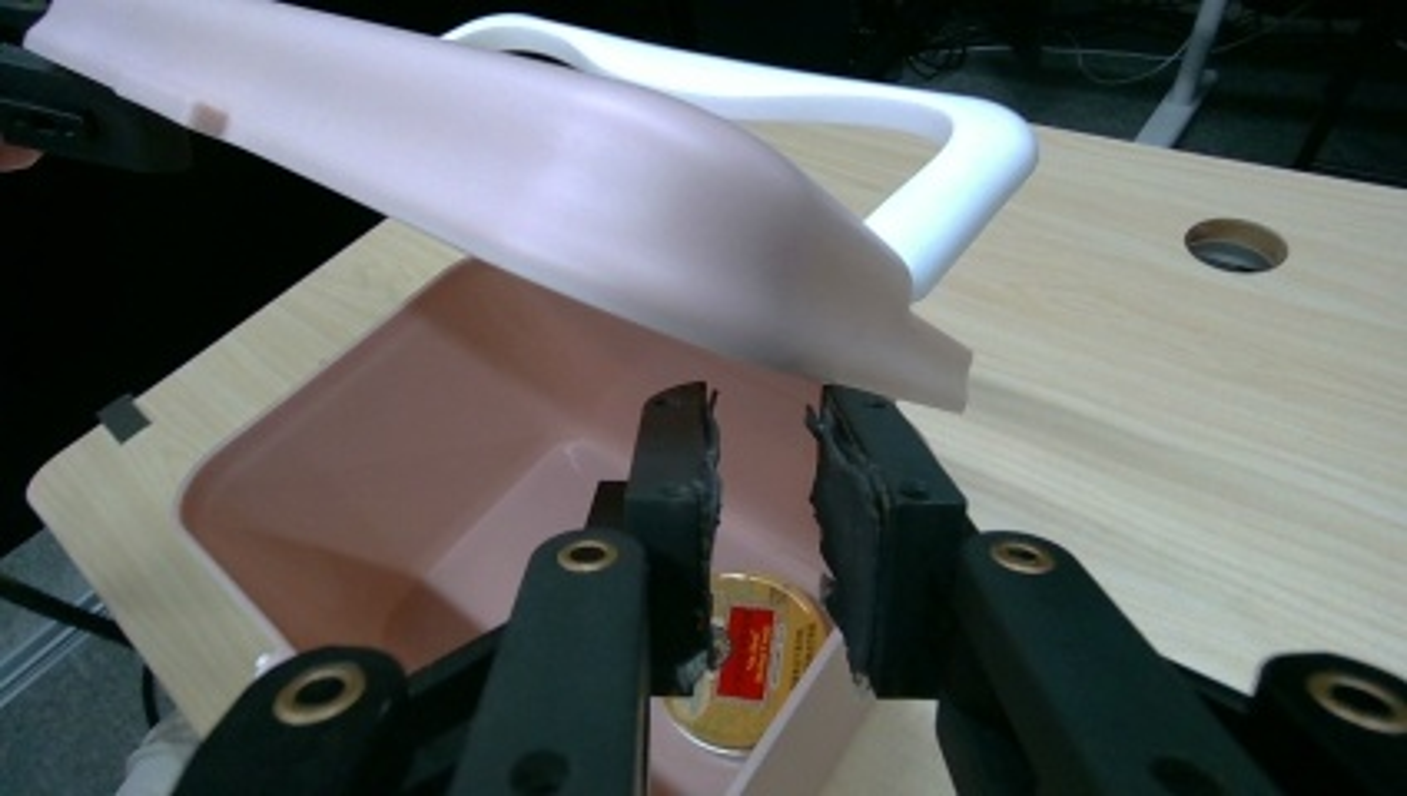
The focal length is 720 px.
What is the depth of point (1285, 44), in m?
1.585
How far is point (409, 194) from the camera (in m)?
0.079
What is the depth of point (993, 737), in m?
0.070
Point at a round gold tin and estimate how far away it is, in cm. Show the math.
Position in the image: (768, 621)
Opposite edges: (714, 746), (779, 583)
Span in pixels = √((779 - 714)² + (746 - 583)²) = 175 px
True span ≈ 6.6 cm
Depth = focal length · true span / span in pixels = 720 · 6.6 / 175 = 27.2 cm
